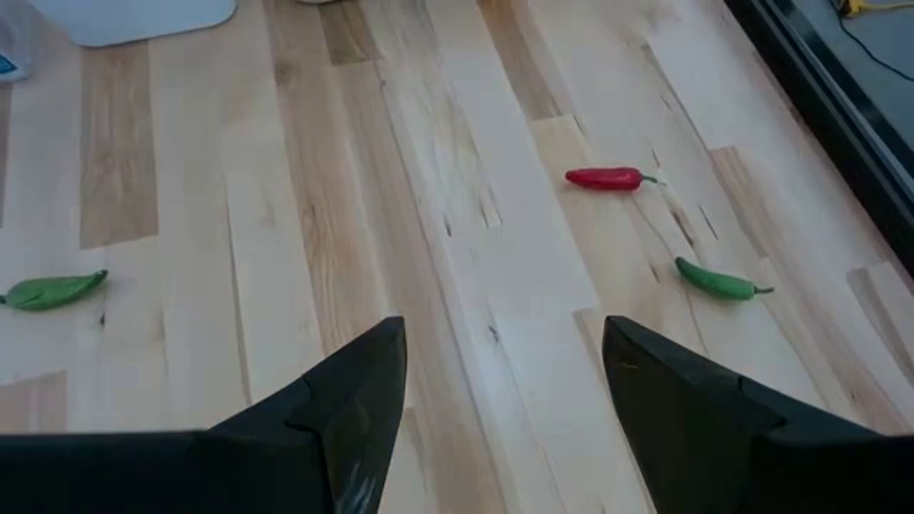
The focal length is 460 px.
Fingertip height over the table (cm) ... 17.1
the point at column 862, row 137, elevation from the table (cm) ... 1.7
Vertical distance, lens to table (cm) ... 27.8
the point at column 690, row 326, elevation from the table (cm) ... 0.0
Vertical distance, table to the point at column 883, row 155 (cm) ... 1.7
